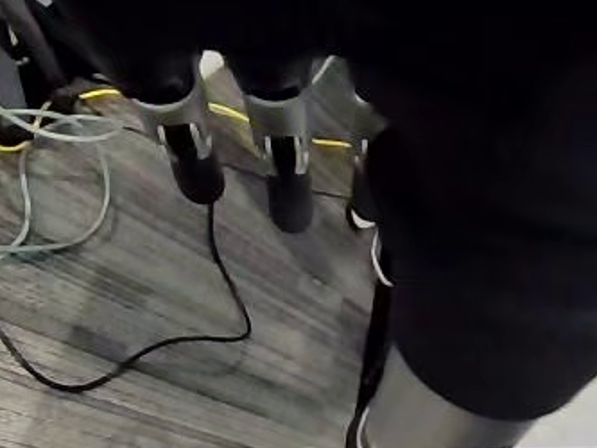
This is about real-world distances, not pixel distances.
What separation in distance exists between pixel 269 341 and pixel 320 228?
0.698 ft

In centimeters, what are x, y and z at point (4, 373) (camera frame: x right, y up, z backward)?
(-28.1, -14.6, -53.4)

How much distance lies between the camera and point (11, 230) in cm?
58.1

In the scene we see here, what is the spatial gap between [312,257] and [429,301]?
764mm

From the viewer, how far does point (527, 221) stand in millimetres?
61

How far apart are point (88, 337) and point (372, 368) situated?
43.7cm

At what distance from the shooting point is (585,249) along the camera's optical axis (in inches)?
2.37

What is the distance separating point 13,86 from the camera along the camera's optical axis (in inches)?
23.62

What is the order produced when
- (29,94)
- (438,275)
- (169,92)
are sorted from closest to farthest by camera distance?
(438,275) < (169,92) < (29,94)

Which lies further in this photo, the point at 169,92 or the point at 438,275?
the point at 169,92

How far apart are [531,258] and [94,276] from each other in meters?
0.616

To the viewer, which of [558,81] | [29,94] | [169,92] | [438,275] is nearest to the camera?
[558,81]

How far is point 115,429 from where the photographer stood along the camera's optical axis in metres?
0.581

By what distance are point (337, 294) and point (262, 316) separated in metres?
0.150

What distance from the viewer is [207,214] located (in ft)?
2.451

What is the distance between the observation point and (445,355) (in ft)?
0.266

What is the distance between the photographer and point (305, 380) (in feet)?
2.488

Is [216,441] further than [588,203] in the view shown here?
Yes

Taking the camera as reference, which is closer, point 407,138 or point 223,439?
point 407,138

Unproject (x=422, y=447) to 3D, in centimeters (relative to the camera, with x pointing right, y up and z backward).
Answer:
(2.4, -4.3, -9.7)

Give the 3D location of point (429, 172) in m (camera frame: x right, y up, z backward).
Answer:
(0.016, 0.006, -0.065)

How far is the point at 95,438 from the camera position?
56.5cm

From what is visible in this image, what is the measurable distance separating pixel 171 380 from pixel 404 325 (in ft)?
1.988
